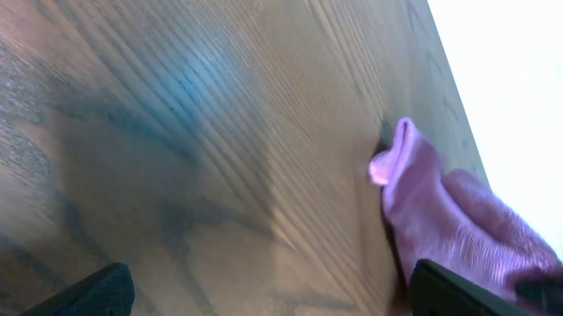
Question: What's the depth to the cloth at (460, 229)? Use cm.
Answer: 25.0 centimetres

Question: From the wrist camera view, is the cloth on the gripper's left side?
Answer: no

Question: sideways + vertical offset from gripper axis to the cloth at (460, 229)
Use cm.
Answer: right by 16.2 centimetres; down by 8.3 centimetres

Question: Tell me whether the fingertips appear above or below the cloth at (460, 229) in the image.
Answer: below

